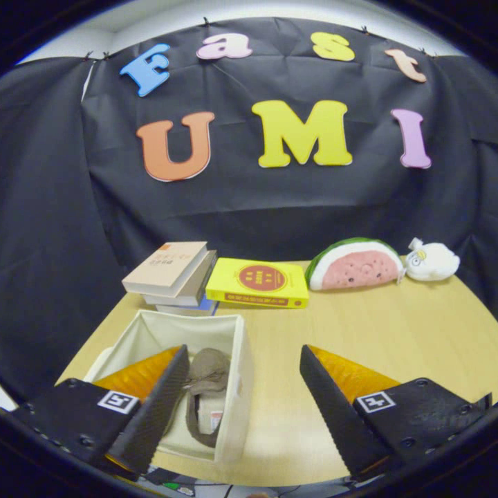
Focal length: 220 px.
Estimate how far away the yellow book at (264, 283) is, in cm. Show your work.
Physical span ~ 25.6 cm
Endpoints: (209, 278), (306, 287)
Span in the image = sqrt((306 - 209)**2 + (287 - 278)**2) = 97 px
Depth = focal length * physical span / span in the image = 220 * 25.6 / 97 = 58.1 cm
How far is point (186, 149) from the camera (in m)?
0.788
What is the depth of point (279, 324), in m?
0.501
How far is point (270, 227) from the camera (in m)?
0.867
